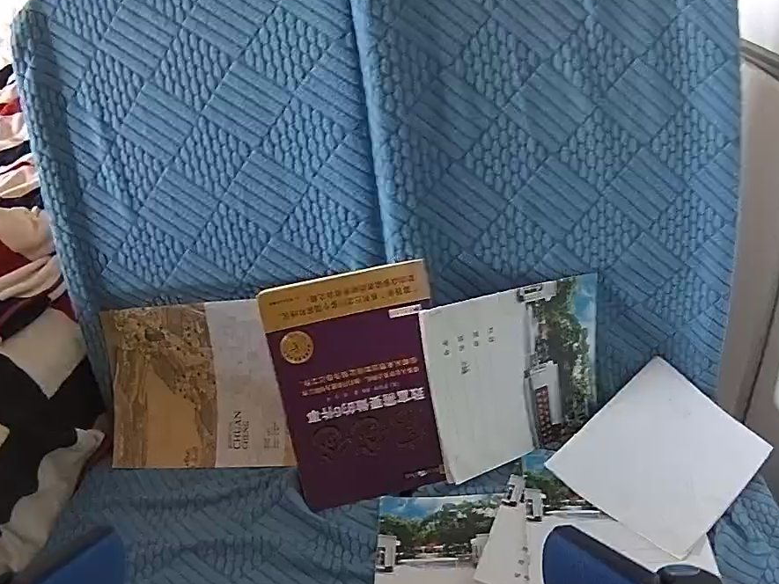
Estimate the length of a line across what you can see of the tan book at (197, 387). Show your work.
Actual size: about 17.2 cm
Endpoints: (190, 303), (205, 469)
Size in pixels = sqrt((205 - 190)^2 + (469 - 303)^2) = 167 px
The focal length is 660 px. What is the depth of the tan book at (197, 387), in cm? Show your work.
Distance = focal length * actual size / size in pixels = 660 * 17.2 / 167 = 68.0 cm
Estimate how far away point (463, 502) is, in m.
0.576
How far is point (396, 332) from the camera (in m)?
0.560
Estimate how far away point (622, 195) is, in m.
0.523
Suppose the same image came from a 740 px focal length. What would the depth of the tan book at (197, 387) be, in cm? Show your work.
Distance = focal length * actual size / size in pixels = 740 * 17.2 / 167 = 76.2 cm
